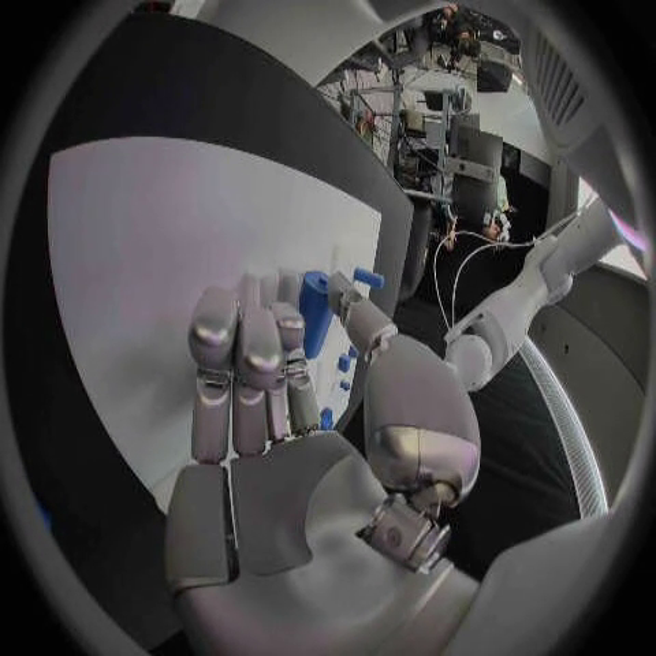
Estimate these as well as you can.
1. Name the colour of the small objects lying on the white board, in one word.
Blue
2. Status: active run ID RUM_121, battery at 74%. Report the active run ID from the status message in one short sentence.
The active run ID is RUM_121.
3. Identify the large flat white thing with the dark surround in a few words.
A white board or tabletop
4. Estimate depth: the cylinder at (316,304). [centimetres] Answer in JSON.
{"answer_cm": 15.0}
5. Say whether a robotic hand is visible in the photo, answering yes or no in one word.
Yes
